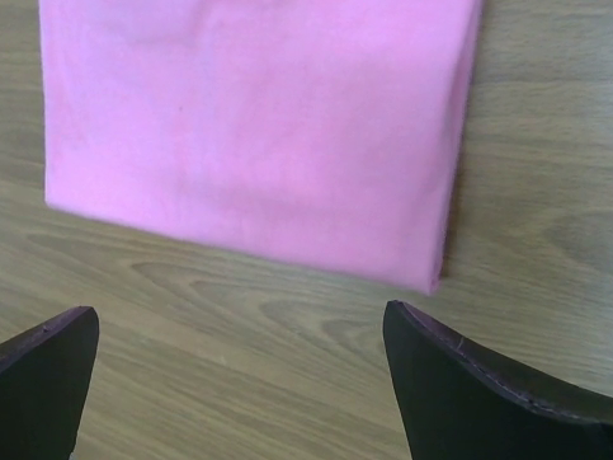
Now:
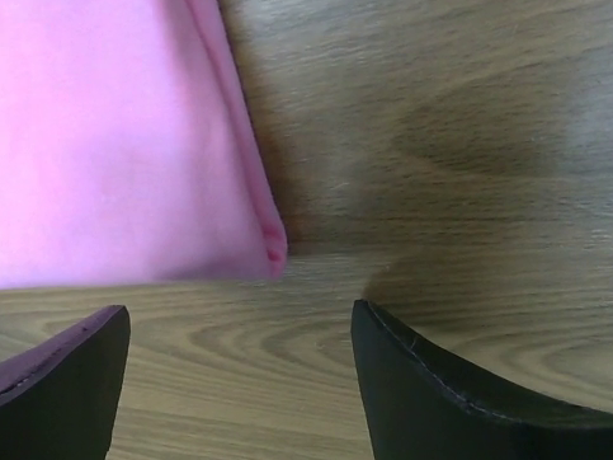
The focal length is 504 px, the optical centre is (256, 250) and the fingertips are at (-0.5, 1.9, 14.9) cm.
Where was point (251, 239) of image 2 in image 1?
[427, 262]
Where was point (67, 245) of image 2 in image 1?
[278, 225]
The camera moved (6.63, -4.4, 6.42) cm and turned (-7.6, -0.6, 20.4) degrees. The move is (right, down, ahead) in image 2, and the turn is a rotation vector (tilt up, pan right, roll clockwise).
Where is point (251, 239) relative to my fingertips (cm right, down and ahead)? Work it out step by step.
Match in image 1: (427, 262)
Lens distortion: small
Corrected for the turn = (427, 262) rotated by (7.6, 0.6, -20.4) degrees = (417, 134)
Shift in x = 417 − 251 = 166 px
Pixels from centre = 417 − 256 = 161 px
Depth = (focal length × move right − pixels from centre × move ahead) ÷ shift = (504 × 6.63 − 161 × 6.42) ÷ 166 = (3341.52 − 1033.62) ÷ 166 = 2307.9 ÷ 166 = 13.9 cm
Right of the camera = (x − centre x) × depth ÷ focal length = (251 − 256) × 13.9 ÷ 504 = -0.1 cm
Down from the camera = (y − centre y) × depth ÷ focal length = (239 − 250) × 13.9 ÷ 504 = -0.3 cm
From the fingertips = (right, down, depth) − fingertips = (-0.1, -0.3, 13.9) − (-0.5, 1.9, 14.9) = (0.4, -2.2, -1.0) cm
Would closing now pinch that exact spot? no
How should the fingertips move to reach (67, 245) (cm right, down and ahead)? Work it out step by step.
Match in image 1: (278, 225)
Lens distortion: small
Corrected for the turn = (278, 225) rotated by (7.6, 0.6, -20.4) degrees = (261, 151)
Shift in x = 261 − 67 = 194 px
Pixels from centre = 261 − 256 = 5 px
Depth = (focal length × move right − pixels from centre × move ahead) ÷ shift = (504 × 6.63 − 5 × 6.42) ÷ 194 = (3341.52 − 32.1) ÷ 194 = 3309.42 ÷ 194 = 17.1 cm
Right of the camera = (x − centre x) × depth ÷ focal length = (67 − 256) × 17.1 ÷ 504 = -6.4 cm
Down from the camera = (y − centre y) × depth ÷ focal length = (245 − 250) × 17.1 ÷ 504 = -0.2 cm
From the fingertips = (right, down, depth) − fingertips = (-6.4, -0.2, 17.1) − (-0.5, 1.9, 14.9) = (-5.9, -2.1, 2.2) cm
Would closing now pinch that exact spot? no
